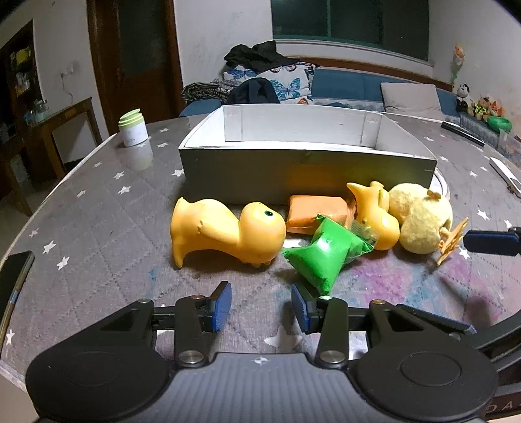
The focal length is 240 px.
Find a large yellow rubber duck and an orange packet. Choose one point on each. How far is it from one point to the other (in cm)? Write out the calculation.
Large yellow rubber duck: pixel (224, 231), depth: about 17.8 cm
Orange packet: pixel (312, 211), depth: about 21.9 cm
Difference across the image: about 7.6 cm
Depth difference = 21.9 - 17.8 = 4.1 cm
Distance = sqrt(difference across the image^2 + depth difference^2) = sqrt(7.6^2 + 4.1^2) = 8.6 cm
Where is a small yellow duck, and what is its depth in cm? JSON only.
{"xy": [377, 214], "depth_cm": 19.8}
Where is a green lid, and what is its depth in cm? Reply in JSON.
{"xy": [131, 117], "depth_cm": 44.5}
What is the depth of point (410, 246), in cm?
18.9
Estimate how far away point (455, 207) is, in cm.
25.7
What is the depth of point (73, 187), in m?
0.355
